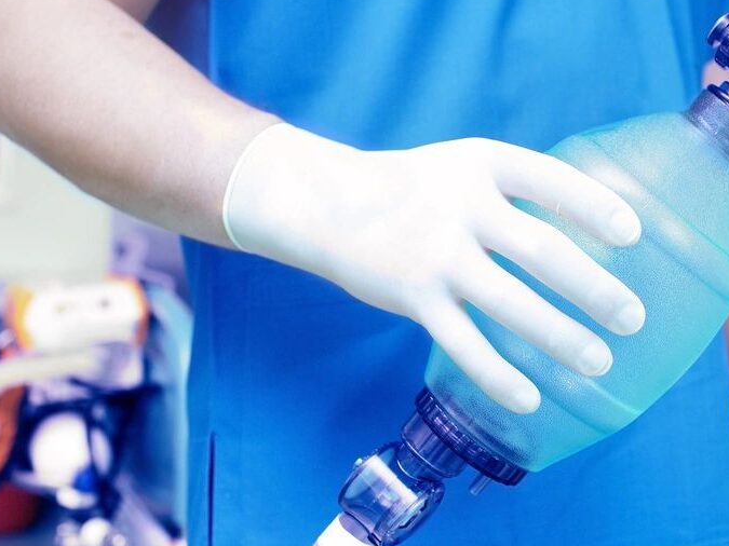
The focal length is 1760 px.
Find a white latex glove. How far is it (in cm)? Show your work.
Position in the image: (444, 240)
Endpoints: (234, 174), (640, 305)
Apparent size = sqrt((640 - 234)^2 + (305 - 174)^2) = 427 px
True size ≈ 20.3 cm
Depth = focal length * true size / apparent size = 1760 * 20.3 / 427 = 83.7 cm
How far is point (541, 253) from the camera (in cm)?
81.2
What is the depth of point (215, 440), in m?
0.995
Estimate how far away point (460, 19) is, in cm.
102.5
